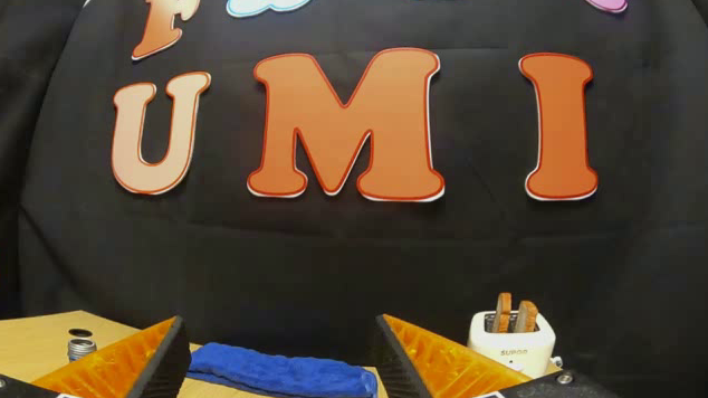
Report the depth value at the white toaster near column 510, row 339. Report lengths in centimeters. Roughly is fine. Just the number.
42

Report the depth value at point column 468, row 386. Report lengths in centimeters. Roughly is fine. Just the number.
9

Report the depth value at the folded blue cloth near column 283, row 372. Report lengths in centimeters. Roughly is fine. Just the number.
60

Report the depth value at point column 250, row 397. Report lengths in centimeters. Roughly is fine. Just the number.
52

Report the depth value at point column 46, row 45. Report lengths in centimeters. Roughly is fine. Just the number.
80

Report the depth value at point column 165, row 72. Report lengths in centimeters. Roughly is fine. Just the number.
80

